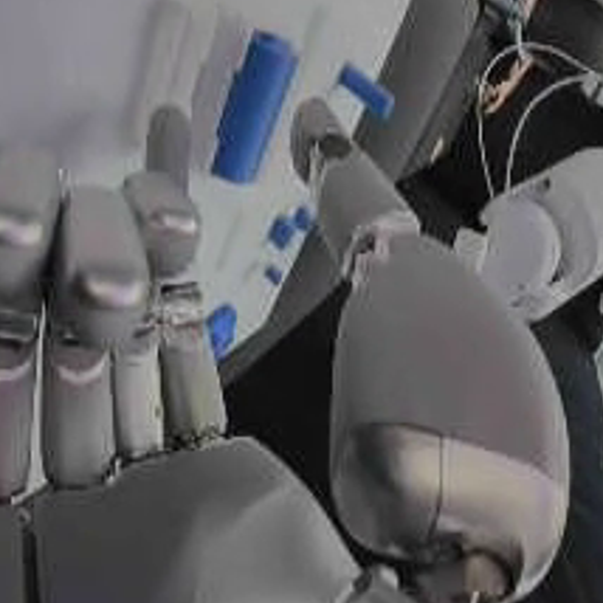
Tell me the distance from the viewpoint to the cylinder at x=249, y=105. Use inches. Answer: 6.5
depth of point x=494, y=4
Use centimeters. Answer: 97.2
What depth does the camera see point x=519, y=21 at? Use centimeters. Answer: 94.1
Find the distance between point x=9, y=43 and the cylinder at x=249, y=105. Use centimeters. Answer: 10.8
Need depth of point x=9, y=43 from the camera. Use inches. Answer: 3.2
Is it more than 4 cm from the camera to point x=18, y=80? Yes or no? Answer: yes
